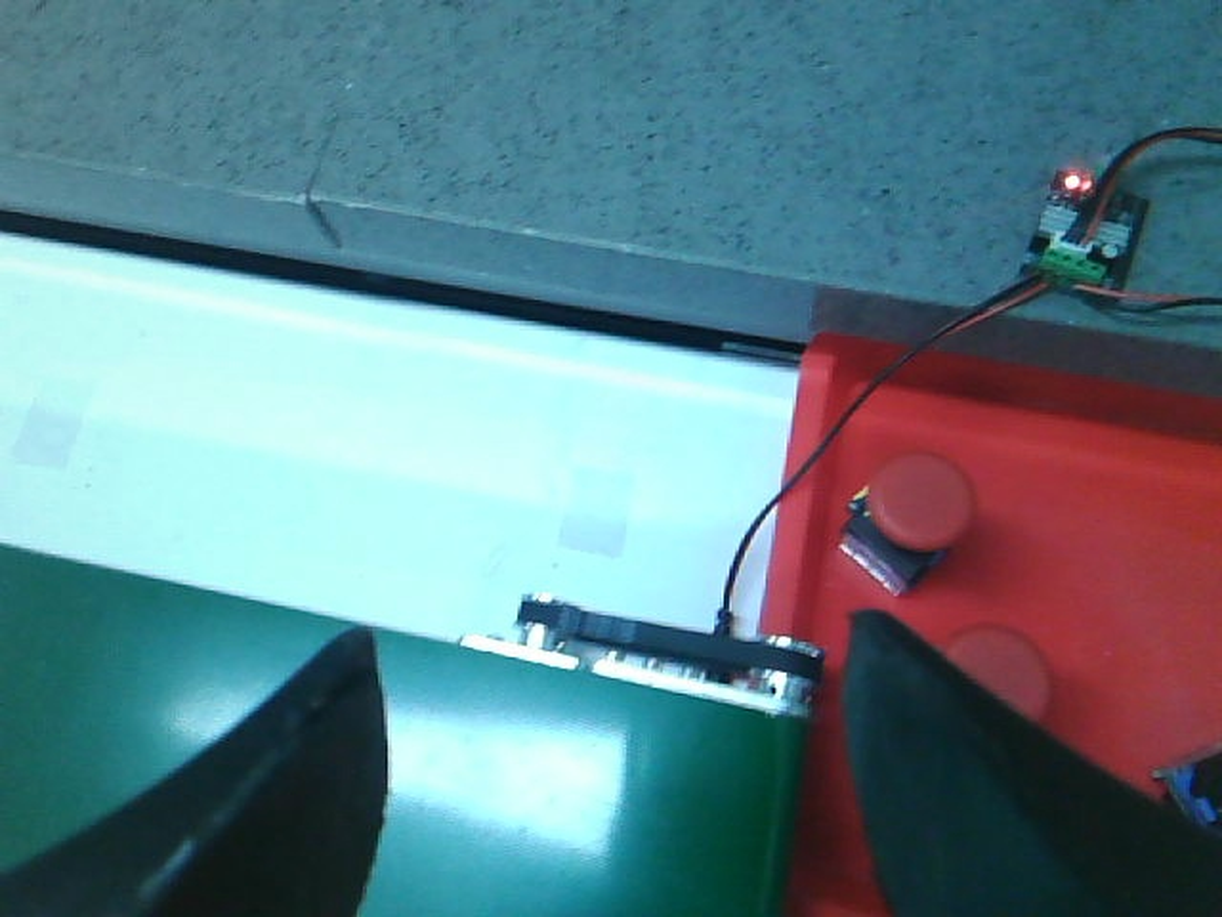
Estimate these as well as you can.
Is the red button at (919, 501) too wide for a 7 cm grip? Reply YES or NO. NO
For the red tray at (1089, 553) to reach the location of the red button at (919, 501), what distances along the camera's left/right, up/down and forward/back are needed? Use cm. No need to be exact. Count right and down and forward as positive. -9, -3, -6
